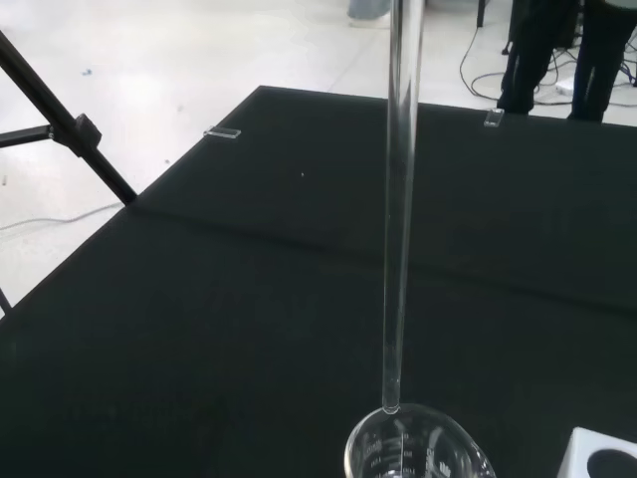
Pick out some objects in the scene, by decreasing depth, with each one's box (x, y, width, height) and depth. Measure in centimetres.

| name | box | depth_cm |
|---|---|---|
| black tripod | [0, 32, 136, 282] | 65.8 |
| clear glass beaker | [344, 404, 152, 74] | 35.1 |

